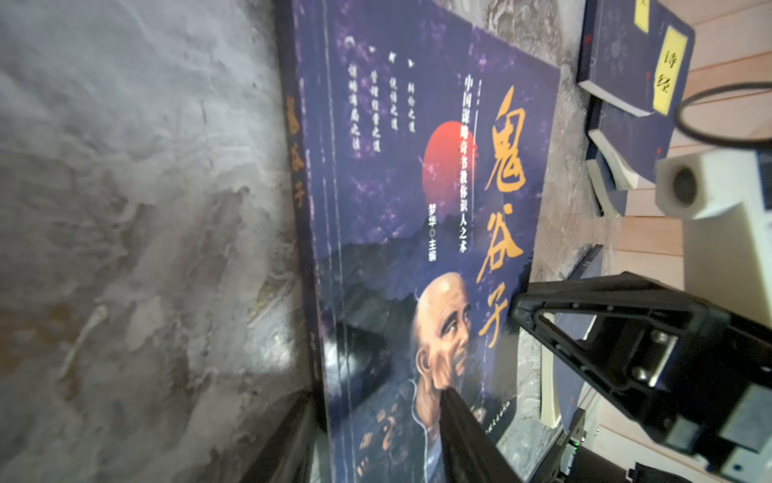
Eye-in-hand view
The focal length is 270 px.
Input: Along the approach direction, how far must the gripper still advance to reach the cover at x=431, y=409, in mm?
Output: 19 mm forward.
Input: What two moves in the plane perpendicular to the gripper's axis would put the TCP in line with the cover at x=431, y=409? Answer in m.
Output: Shift 0.025 m right and 0.034 m down.
